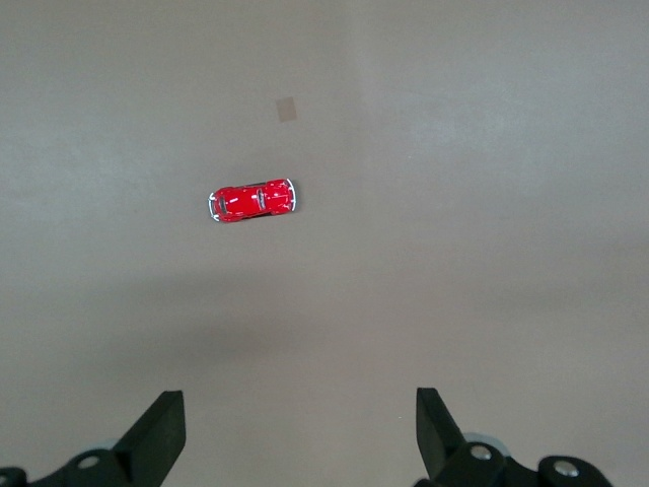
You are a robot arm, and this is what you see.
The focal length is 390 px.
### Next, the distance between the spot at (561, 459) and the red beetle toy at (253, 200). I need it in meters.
0.464 m

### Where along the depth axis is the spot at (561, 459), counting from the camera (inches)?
4.0 in

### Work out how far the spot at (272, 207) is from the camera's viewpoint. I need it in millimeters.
525 mm

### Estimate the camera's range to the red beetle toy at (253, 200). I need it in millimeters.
520 mm

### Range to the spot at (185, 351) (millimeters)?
577 mm

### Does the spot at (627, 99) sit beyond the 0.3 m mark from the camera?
Yes

